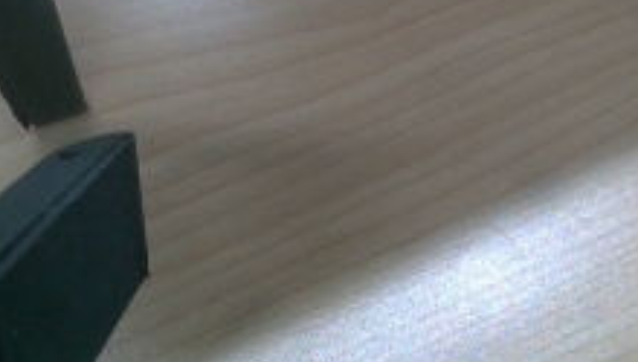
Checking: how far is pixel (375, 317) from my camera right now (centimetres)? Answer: 12.5 centimetres
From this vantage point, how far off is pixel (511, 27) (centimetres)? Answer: 17.8 centimetres
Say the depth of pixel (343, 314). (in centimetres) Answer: 12.5 centimetres
